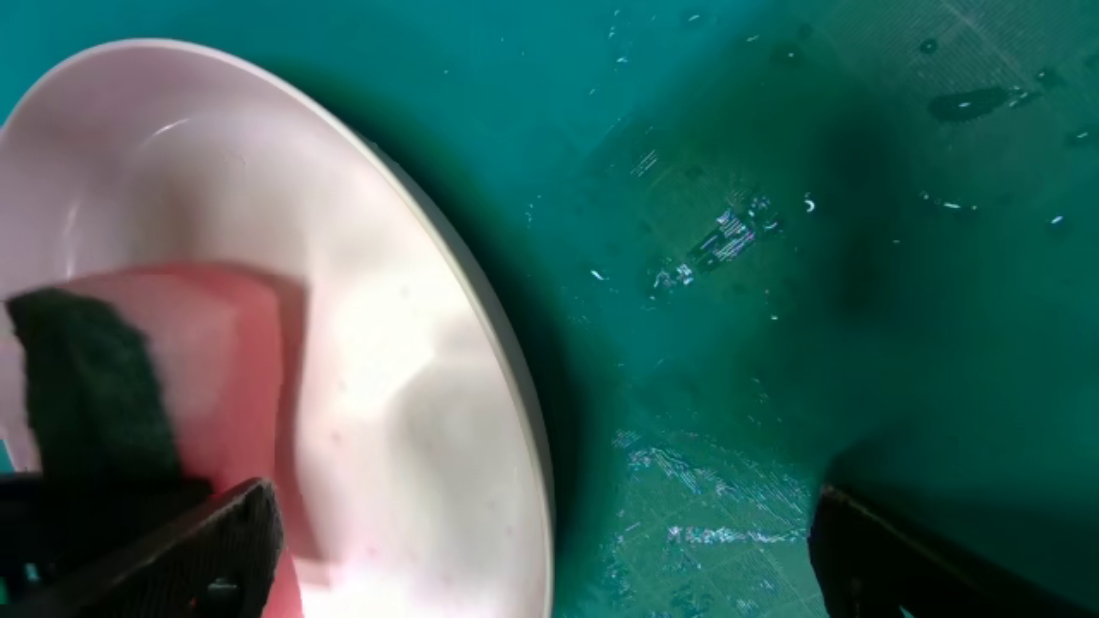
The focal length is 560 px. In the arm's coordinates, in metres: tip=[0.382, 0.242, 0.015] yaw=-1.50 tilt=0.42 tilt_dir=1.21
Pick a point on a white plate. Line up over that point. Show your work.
White plate: at (177, 162)
Going straight down, the gripper lands at: (583, 452)
Error right in the picture ≈ -0.112 m
Error up in the picture ≈ 0.057 m
Picture right, in the arm's axes = (cos(yaw), sin(yaw)) = (cos(-1.50), sin(-1.50)) = (0.071, -0.997)
Picture up, in the arm's axes = (-sin(yaw), cos(yaw)) = (0.997, 0.071)
Move = error right × picture right + error up × picture up = -0.112 × (0.071, -0.997) + 0.057 × (0.997, 0.071) = (0.049, 0.116) m
Goal = tip + move = (0.382, 0.242) + (0.049, 0.116) = (0.431, 0.358) m
Distance to move = √(0.049² + 0.116²) = 0.126 m
Lined up before the move (within 0.02 m)? 0.126 ≥ 0.02, so no
